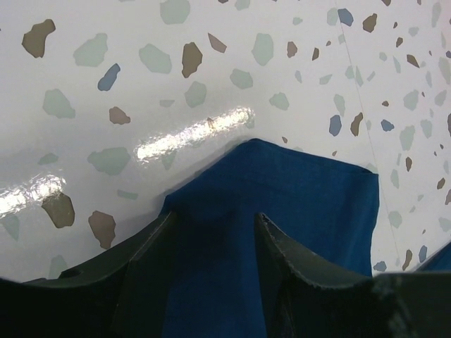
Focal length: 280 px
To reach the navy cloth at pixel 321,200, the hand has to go right.
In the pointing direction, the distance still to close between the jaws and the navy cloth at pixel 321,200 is 3 cm.
